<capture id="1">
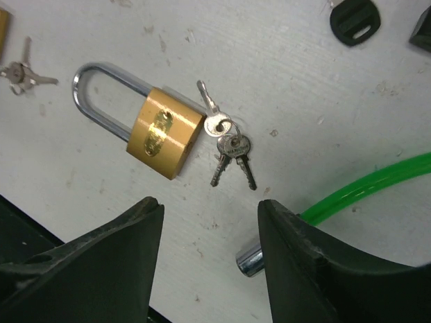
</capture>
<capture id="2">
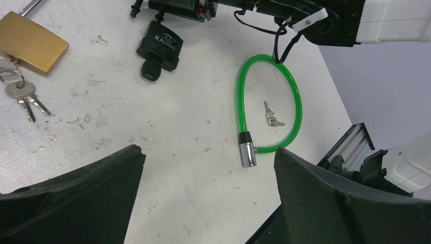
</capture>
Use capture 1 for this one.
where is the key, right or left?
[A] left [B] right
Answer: B
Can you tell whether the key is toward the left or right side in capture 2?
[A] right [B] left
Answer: B
